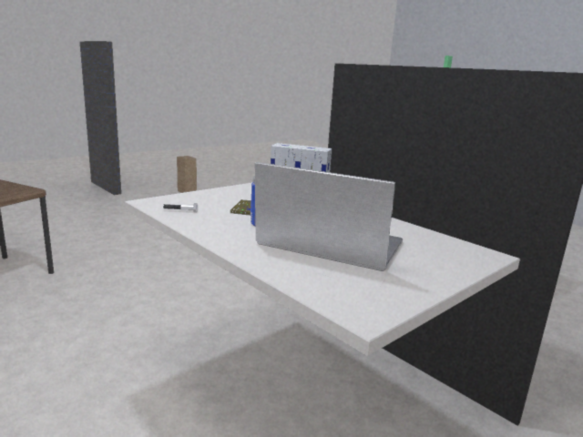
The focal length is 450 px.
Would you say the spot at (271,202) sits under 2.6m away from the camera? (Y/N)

Y.

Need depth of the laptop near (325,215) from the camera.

Roughly 1.02m.

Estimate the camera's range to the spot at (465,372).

Roughly 1.67m.

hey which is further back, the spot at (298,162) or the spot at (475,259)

The spot at (298,162).

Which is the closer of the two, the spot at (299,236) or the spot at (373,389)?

The spot at (299,236).

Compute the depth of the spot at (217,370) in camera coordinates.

Roughly 1.74m.

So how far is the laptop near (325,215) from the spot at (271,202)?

Roughly 0.14m.

